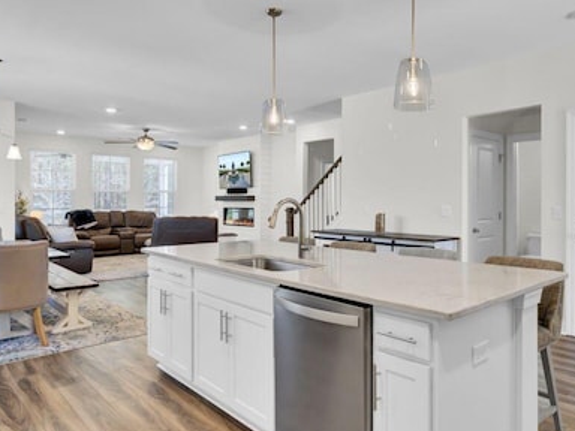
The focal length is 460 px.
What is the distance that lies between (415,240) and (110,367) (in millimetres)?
2926

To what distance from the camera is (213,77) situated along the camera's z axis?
5.39 meters

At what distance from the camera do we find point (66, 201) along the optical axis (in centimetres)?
1102

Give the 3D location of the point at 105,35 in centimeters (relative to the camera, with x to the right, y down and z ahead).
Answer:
(-150, -151, 408)

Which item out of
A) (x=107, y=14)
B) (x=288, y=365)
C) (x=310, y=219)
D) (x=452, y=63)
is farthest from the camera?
(x=310, y=219)

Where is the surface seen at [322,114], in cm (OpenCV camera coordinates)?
(62, -170, 773)

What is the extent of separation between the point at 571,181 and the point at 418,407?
315cm

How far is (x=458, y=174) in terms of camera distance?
15.7ft

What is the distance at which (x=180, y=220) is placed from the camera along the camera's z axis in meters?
7.20

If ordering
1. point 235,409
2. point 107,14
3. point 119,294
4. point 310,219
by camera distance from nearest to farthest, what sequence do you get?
point 235,409 → point 107,14 → point 119,294 → point 310,219

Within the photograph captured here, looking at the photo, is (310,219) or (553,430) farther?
(310,219)

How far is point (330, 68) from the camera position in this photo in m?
4.82

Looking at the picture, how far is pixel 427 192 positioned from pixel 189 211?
8.61 meters

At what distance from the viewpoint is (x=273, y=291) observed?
2.24 metres

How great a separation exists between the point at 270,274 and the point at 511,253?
177 inches

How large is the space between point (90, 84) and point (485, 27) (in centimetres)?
458

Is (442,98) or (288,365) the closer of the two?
(288,365)

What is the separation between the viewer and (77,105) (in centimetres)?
718

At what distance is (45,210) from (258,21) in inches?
346

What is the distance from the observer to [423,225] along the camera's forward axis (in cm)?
516

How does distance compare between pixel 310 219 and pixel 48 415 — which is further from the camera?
pixel 310 219

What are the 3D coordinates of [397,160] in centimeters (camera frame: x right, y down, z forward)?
(133, -66, 542)

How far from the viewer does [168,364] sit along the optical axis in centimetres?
323
